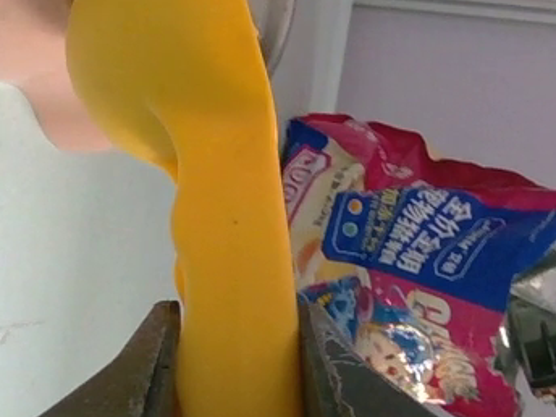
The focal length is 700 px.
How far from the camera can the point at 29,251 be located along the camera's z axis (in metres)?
0.27

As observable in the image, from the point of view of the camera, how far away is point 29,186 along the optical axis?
0.864ft

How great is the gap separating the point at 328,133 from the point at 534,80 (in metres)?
0.48

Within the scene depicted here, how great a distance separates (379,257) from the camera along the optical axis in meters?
0.57

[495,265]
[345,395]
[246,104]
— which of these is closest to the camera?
[345,395]

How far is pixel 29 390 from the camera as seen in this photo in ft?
0.94

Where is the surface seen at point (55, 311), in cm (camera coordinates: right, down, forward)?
(-9.7, 4.5, 29.7)

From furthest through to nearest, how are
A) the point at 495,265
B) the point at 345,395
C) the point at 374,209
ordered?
the point at 374,209, the point at 495,265, the point at 345,395

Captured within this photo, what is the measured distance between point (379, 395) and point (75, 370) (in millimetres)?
262

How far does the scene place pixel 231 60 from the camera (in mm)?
146

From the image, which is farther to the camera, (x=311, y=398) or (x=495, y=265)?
(x=495, y=265)

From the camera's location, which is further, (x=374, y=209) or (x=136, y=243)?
(x=374, y=209)

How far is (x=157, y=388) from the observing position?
0.306 ft

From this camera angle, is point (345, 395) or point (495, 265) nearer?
point (345, 395)

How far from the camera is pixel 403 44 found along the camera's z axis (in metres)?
1.05

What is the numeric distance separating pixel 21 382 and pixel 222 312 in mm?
193

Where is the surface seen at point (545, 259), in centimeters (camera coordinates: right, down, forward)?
(21.7, 4.2, 57.0)

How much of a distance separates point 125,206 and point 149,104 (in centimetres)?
20.8

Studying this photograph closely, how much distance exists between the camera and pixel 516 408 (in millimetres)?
585

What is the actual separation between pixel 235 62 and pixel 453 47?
95.5 centimetres

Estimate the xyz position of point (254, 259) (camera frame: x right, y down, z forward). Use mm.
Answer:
(-4, 9, 128)

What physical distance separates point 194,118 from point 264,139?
15 millimetres

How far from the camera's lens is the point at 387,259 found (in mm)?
562
